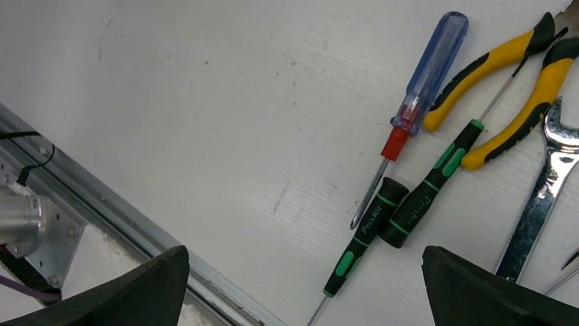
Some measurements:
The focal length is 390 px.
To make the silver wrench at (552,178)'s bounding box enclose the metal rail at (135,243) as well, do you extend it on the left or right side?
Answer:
left
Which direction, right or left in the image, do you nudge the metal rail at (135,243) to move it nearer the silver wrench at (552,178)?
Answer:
right
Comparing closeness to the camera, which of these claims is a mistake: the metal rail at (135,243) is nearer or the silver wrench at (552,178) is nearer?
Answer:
the metal rail is nearer
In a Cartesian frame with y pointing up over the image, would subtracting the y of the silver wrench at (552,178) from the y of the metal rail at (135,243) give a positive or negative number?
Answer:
negative
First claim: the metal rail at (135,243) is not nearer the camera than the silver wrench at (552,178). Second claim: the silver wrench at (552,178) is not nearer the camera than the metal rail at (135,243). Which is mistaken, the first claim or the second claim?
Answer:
the second claim
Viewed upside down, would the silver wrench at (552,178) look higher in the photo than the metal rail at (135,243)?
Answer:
no
